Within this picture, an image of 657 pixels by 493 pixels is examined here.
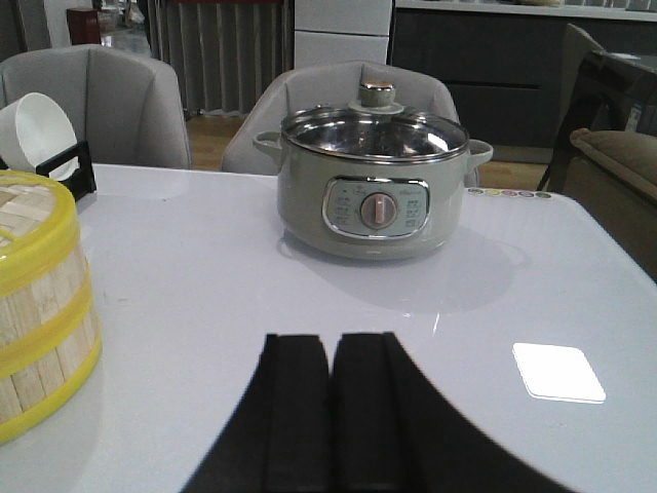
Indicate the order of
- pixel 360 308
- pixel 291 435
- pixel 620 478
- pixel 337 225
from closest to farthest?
pixel 291 435
pixel 620 478
pixel 360 308
pixel 337 225

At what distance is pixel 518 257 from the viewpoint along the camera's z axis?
66.2 centimetres

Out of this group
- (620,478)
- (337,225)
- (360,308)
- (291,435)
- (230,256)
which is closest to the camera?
(291,435)

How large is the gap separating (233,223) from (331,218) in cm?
19.0

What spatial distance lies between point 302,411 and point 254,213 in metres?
0.66

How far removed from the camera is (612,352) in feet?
1.63

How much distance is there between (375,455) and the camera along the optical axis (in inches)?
3.20

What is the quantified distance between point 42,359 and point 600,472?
41.9cm

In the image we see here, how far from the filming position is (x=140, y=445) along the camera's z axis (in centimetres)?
37.6

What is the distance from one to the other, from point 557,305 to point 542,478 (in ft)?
1.80

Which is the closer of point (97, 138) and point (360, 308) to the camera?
point (360, 308)

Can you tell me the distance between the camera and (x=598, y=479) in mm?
368

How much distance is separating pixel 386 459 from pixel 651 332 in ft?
1.85

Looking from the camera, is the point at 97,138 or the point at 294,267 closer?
the point at 294,267

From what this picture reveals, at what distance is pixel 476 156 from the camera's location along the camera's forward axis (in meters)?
0.63

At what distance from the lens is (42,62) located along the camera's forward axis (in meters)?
0.99

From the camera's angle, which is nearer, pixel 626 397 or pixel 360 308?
pixel 626 397

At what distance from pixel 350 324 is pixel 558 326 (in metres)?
0.22

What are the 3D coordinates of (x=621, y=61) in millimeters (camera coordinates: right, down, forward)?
(1055, -617, 1815)

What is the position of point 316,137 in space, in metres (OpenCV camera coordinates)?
(-0.011, -0.123, 0.640)

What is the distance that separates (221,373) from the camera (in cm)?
44.6

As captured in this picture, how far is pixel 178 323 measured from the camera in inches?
19.96

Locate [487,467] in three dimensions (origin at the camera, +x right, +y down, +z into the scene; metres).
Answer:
(0.023, 0.033, 0.072)
